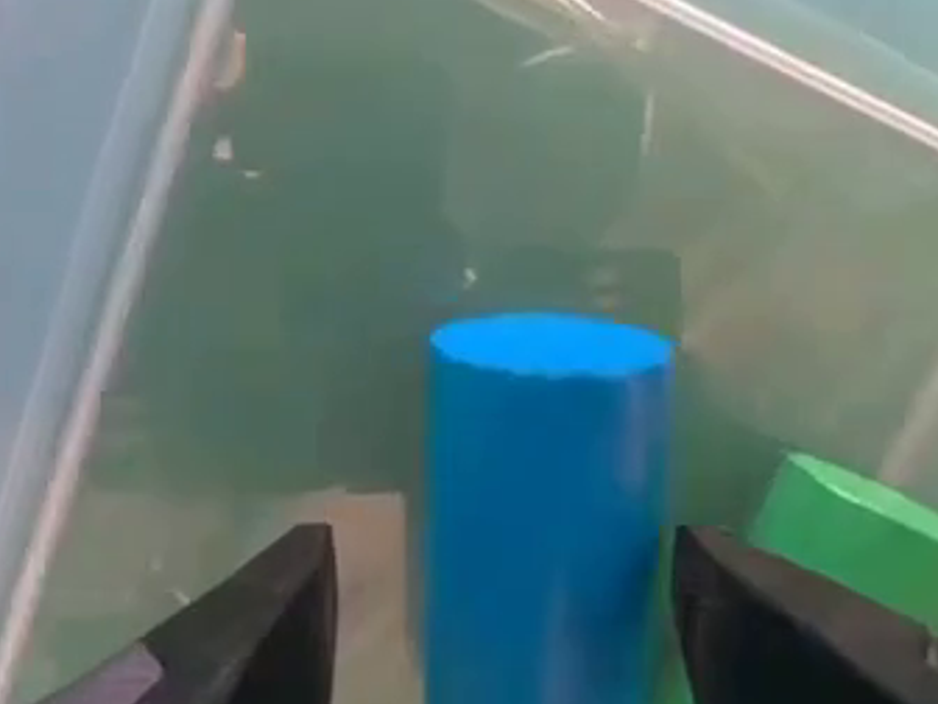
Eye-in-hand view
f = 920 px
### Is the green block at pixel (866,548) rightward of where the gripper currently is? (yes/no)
Yes

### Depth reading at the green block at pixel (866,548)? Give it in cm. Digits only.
11.6

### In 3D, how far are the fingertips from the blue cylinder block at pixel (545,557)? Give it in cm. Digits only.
0.3

